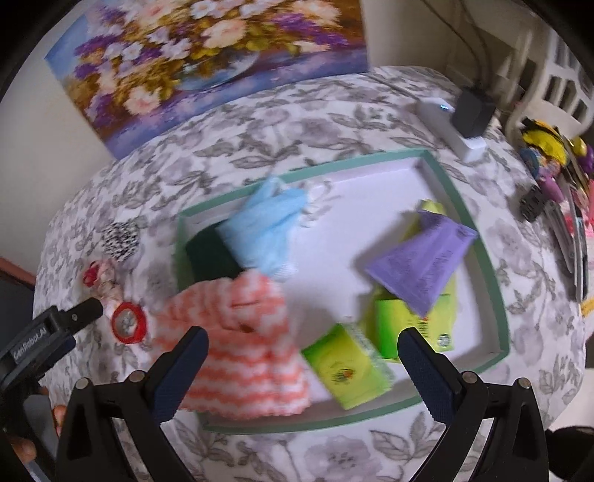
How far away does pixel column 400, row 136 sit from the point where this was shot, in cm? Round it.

Roughly 25 cm from the viewpoint.

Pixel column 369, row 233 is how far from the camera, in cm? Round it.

It's roughly 21 cm from the lens.

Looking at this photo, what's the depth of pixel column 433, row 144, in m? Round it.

I'd estimate 0.24 m.

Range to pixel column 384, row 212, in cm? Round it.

Close to 21 cm.

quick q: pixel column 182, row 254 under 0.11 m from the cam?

No

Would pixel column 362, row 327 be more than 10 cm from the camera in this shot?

Yes

